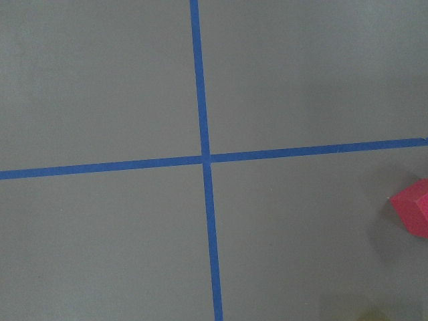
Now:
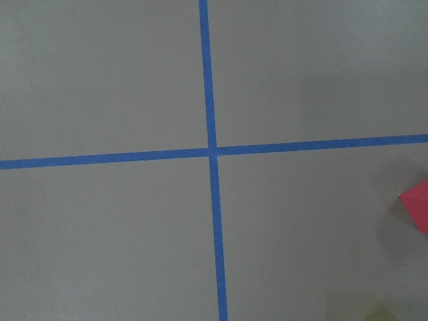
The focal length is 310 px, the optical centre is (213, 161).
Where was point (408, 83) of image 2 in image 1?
[395, 89]
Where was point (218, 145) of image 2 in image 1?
[211, 152]
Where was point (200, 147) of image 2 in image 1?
[194, 155]
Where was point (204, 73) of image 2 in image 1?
[197, 83]
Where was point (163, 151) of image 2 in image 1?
[158, 159]
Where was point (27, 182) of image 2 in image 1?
[27, 192]
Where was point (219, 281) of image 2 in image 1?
[214, 285]
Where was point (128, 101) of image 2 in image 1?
[123, 111]
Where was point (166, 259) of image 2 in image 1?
[162, 264]
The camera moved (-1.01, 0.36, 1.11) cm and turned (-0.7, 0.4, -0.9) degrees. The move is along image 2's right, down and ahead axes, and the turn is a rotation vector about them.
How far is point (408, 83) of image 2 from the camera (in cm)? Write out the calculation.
Same point in image 1: (395, 89)
Lens distortion: small
With the camera's turn undone = (395, 89) rotated by (0.7, -0.4, 0.9) degrees = (394, 88)
Disparity in x = 394 − 408 = -14 px
Pixels from centre = 394 − 213 = 181 px
Depth = (focal length × move right − pixels from centre × move ahead) ÷ disparity = (310 × (-1.01) − 181 × 1.11) ÷ (-14) = (-313.1 − 200.91) ÷ (-14) = -514.01 ÷ (-14) = 36.7 cm
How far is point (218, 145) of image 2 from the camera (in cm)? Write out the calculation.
Same point in image 1: (211, 152)
Lens distortion: small
With the camera's turn undone = (211, 152) rotated by (0.7, -0.4, 0.9) degrees = (209, 148)
Disparity in x = 209 − 218 = -9 px, too small to triangulate
Depth ≈ 36.2 cm
